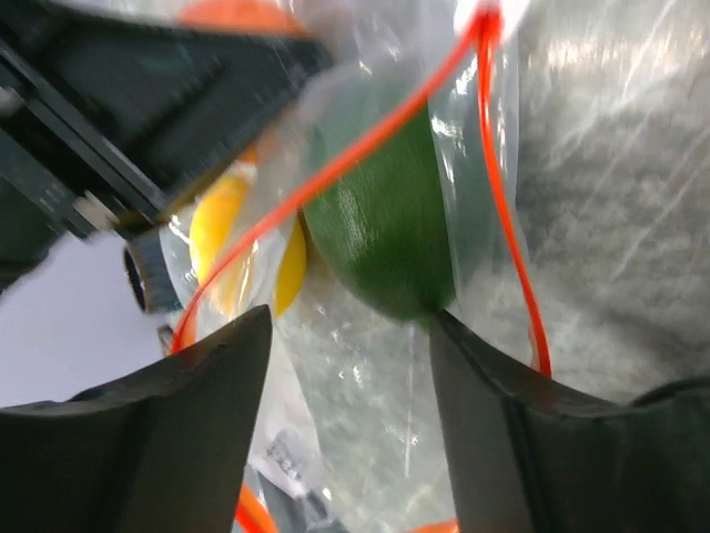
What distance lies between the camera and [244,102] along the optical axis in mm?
152

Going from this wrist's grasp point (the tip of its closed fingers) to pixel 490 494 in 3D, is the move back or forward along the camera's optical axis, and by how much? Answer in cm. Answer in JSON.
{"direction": "back", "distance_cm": 7.0}

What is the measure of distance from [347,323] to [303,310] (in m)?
0.05

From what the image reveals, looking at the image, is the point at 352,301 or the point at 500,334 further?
the point at 352,301

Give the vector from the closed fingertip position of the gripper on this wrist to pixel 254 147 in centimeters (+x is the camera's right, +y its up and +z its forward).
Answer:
(-3.5, 6.2, 1.3)

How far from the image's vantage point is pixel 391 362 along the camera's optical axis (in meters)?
0.24

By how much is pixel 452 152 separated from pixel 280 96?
64 mm

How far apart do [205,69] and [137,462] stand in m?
0.13

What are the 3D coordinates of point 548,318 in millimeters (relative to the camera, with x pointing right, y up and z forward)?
(68, -20, 160)

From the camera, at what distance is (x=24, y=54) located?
12.9 cm

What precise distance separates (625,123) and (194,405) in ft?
0.44

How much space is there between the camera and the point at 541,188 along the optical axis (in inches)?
5.89

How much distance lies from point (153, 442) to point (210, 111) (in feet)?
0.38

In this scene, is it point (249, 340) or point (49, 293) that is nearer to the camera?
point (249, 340)

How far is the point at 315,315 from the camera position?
296mm

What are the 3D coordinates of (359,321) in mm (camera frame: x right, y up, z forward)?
(-2, -33, 256)

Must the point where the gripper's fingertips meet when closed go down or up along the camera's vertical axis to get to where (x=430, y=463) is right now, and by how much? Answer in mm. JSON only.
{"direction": "down", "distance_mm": 91}

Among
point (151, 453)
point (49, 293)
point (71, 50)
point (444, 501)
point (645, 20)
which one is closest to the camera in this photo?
point (151, 453)

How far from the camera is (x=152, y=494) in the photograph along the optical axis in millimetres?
72

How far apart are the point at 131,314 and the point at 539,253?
65.7 centimetres

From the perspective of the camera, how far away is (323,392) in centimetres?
31.5

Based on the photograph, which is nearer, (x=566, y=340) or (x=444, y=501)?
(x=566, y=340)

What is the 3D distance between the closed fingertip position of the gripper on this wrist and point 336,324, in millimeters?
130

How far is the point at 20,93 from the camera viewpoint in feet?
0.42

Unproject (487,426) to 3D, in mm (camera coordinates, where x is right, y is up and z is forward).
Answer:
(23, -30, 81)

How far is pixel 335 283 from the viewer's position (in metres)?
0.27

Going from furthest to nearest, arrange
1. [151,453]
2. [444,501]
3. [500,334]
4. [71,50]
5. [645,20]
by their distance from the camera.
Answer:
[444,501] > [500,334] > [71,50] > [645,20] > [151,453]
